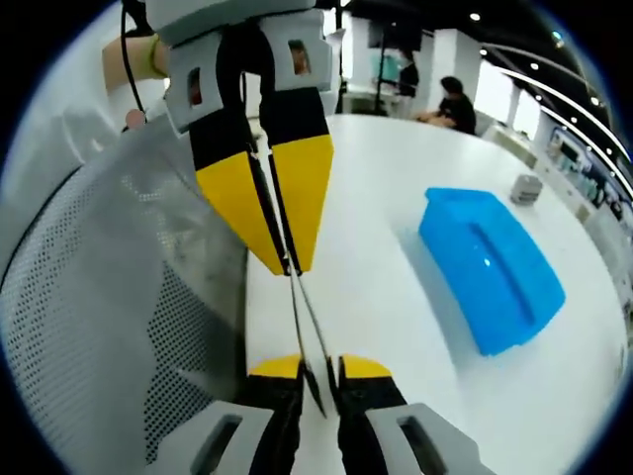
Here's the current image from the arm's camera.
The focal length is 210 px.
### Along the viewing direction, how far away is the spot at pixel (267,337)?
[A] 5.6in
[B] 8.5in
A

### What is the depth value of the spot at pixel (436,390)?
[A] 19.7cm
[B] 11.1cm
B

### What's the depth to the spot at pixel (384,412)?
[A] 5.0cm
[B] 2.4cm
A

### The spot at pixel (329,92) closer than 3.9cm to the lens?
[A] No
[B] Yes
A

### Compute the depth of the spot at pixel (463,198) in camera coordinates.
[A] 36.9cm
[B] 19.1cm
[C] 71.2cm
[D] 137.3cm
B

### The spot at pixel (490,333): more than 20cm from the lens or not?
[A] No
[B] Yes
A

